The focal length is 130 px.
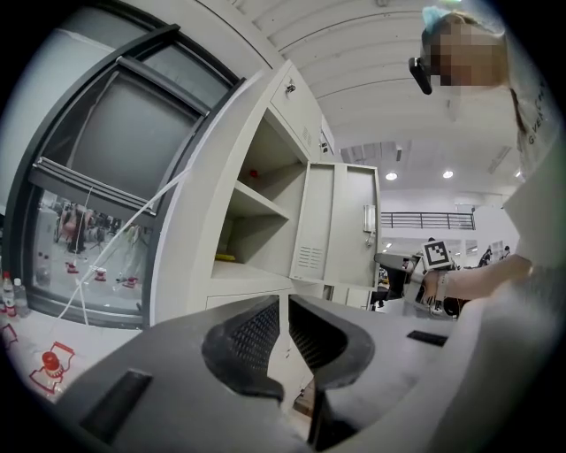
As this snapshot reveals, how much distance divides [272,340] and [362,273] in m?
0.356

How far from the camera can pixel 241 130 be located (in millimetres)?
236

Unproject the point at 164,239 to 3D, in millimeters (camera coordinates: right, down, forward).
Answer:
(-469, 52, 424)

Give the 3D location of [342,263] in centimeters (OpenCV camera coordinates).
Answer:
(17.5, 11.0, 37.2)

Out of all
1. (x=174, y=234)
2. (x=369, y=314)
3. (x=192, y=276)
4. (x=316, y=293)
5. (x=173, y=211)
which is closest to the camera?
(x=369, y=314)

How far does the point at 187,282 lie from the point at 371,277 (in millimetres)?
445

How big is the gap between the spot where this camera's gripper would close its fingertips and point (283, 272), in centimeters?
33.0

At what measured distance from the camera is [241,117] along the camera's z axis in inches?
10.98

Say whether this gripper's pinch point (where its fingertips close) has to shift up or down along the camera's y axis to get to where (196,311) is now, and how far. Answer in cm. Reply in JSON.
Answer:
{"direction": "down", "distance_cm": 8.3}

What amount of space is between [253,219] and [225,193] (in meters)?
0.367

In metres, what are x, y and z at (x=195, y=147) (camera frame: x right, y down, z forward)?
(-0.583, -0.519, 0.708)

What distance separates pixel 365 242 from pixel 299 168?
36.7 cm

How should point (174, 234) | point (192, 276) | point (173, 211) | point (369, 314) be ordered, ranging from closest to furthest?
point (369, 314)
point (192, 276)
point (174, 234)
point (173, 211)

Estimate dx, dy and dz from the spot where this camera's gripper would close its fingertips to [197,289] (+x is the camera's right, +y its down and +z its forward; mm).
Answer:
(-142, 46, 66)

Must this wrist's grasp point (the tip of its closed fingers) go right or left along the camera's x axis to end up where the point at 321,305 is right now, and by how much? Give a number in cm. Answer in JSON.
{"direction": "right", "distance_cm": 1.8}

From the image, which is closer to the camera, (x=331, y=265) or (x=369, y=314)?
(x=369, y=314)

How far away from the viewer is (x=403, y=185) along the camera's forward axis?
16.225ft

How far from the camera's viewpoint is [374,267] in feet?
1.129

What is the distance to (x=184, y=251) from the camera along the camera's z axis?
0.219 metres

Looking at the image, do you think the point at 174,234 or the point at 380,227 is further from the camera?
the point at 380,227

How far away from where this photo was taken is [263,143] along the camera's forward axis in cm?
43.5

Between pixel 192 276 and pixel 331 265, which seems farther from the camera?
pixel 331 265

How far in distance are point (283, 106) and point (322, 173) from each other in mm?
267

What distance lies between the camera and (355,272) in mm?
355

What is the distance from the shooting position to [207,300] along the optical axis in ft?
0.614

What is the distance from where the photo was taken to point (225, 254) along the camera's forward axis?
631mm
